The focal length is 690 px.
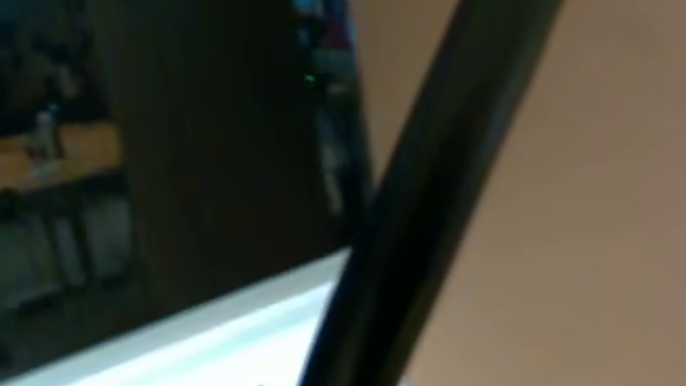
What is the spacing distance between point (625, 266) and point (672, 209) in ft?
0.180

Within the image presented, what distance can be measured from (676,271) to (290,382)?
0.373 metres

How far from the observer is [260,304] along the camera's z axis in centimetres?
67.5

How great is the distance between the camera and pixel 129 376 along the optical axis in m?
0.586

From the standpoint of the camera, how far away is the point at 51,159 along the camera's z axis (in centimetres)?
62.0

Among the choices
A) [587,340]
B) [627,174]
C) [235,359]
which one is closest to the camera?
[627,174]

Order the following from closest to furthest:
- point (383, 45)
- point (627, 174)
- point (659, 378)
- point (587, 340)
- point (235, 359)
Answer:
point (627, 174) → point (659, 378) → point (587, 340) → point (383, 45) → point (235, 359)

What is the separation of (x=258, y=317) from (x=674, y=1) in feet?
1.406

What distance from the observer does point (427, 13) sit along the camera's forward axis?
545 mm

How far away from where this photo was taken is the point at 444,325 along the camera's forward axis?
26.26 inches

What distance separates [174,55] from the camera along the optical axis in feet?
2.150

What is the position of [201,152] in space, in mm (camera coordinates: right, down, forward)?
(-143, -41, 680)

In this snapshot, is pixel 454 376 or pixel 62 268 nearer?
pixel 62 268

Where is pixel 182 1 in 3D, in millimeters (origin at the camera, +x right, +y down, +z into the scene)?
(-155, -186, 649)

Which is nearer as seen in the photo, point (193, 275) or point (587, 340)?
point (587, 340)

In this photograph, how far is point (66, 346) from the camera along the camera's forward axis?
64.0cm

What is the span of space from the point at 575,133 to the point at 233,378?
0.374m

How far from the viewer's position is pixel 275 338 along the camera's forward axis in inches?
26.30

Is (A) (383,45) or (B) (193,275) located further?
(B) (193,275)

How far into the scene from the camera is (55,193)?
625 mm

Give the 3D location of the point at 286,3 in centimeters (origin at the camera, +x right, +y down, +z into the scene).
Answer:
(-5.8, -18.9, 68.7)

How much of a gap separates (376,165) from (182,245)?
21.0cm

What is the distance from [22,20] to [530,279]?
0.490 m
